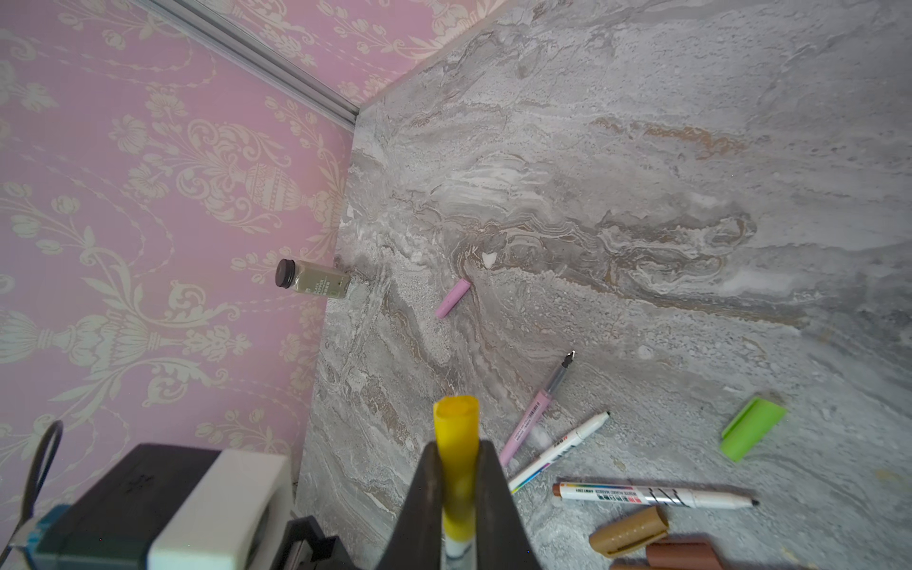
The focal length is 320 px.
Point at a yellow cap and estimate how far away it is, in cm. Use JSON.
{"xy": [454, 410], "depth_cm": 8.8}
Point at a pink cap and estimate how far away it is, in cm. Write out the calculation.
Position in the image: (463, 286)
Edges: (436, 316), (467, 281)
Span in pixels = √((467 − 436)² + (316 − 281)²) = 47 px
Physical span ≈ 5.6 cm
Distance = focal length × physical span ÷ span in pixels = 320 × 5.6 ÷ 47 = 38.1 cm
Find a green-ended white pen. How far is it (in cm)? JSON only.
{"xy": [571, 440], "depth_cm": 26.2}
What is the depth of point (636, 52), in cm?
29.4
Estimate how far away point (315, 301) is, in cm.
66.3
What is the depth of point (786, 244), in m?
0.205
